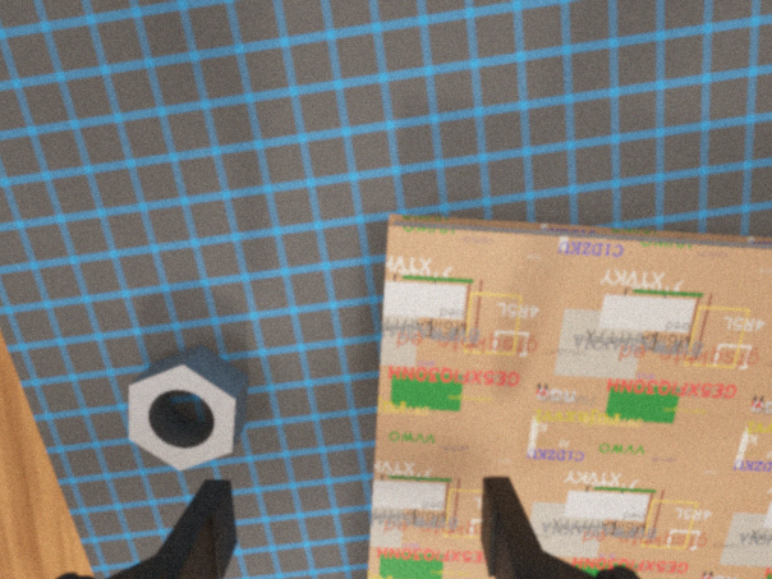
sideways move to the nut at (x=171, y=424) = 2.5 inches to the left
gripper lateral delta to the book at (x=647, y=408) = 3.3 inches to the right
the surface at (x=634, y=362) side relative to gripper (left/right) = right
